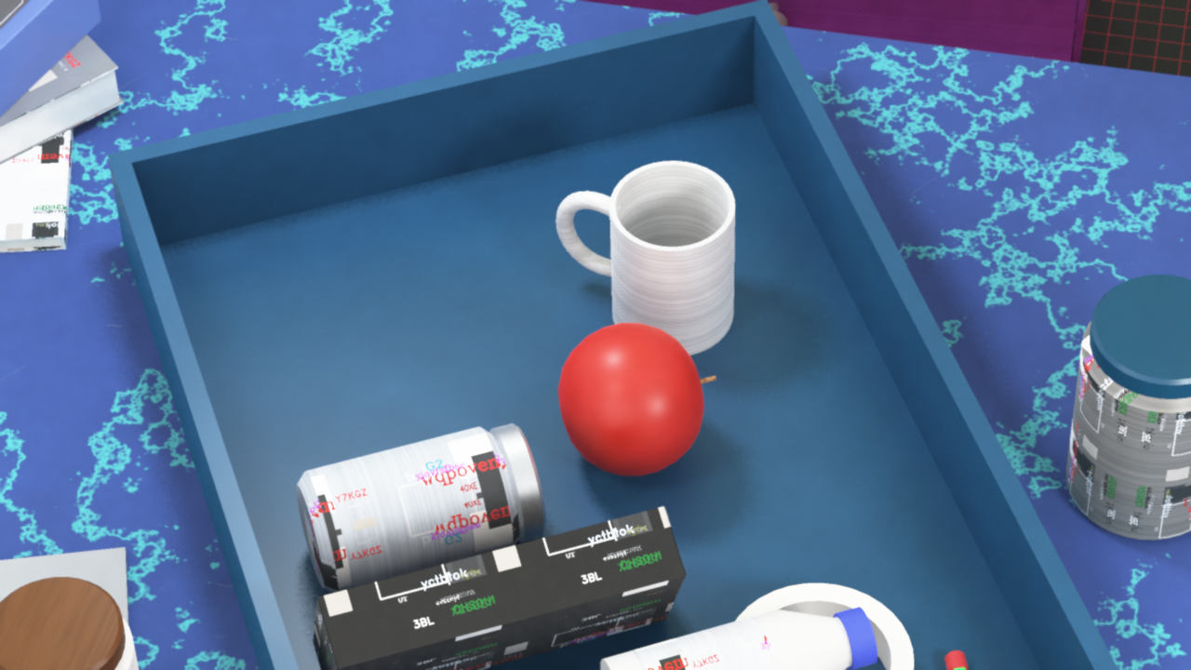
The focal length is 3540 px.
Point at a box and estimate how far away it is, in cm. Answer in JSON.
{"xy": [507, 601], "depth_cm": 178.9}
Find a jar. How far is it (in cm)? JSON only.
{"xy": [420, 506], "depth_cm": 185.8}
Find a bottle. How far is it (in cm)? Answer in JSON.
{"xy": [763, 645], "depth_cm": 177.8}
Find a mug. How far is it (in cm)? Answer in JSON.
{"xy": [664, 249], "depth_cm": 194.3}
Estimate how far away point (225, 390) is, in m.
1.997
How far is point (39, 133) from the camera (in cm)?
211.7
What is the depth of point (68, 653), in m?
1.734
